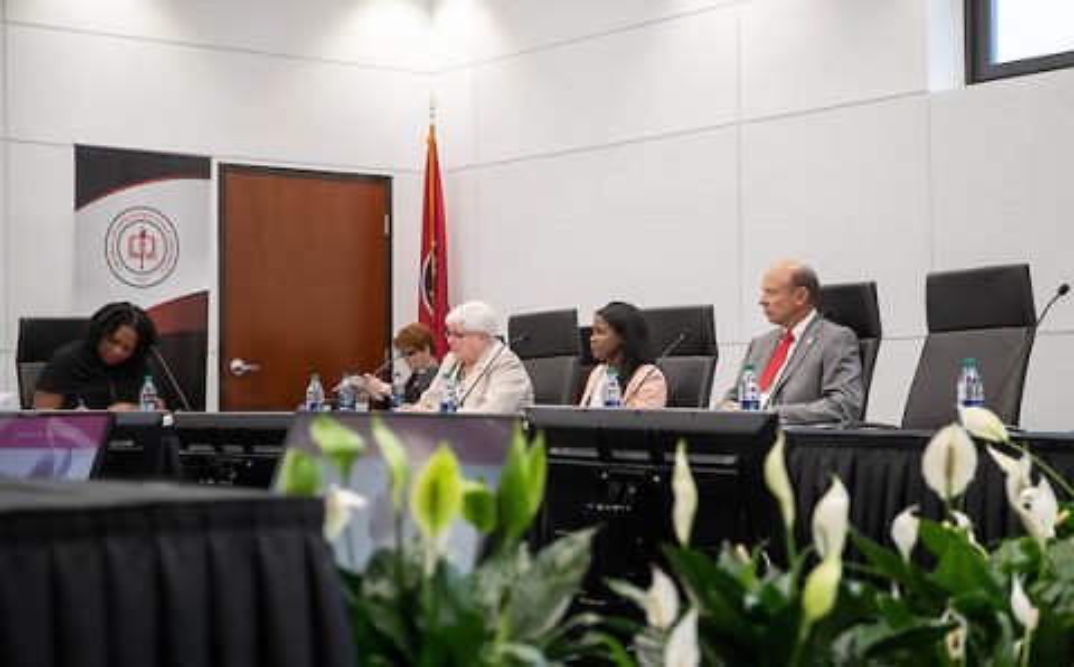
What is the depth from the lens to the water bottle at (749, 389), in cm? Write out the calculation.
Edges: (749, 363), (749, 410)
True size across the line of sight ≈ 15.6 cm
Apparent size = 410 − 363 = 47 px
Focal length ≈ 1690 px
Depth = focal length × true size ÷ apparent size = 1690 × 15.6 ÷ 47 = 560.9 cm
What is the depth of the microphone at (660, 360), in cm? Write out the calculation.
Edges: (688, 330), (638, 384)
True size across the line of sight ≈ 26.9 cm
Apparent size = √((688 − 638)² + (384 − 330)²) = 74 px
Depth = focal length × true size ÷ apparent size = 1690 × 26.9 ÷ 74 = 614.3 cm
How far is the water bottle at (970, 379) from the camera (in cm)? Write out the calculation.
Edges: (970, 357), (970, 406)
True size across the line of sight ≈ 14.8 cm
Apparent size = 406 − 357 = 49 px
Depth = focal length × true size ÷ apparent size = 1690 × 14.8 ÷ 49 = 510.4 cm
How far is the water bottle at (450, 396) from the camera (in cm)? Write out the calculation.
Edges: (451, 374), (446, 414)
True size across the line of sight ≈ 15.2 cm
Apparent size = √((451 − 446)² + (414 − 374)²) = 40 px
Depth = focal length × true size ÷ apparent size = 1690 × 15.2 ÷ 40 = 642.2 cm
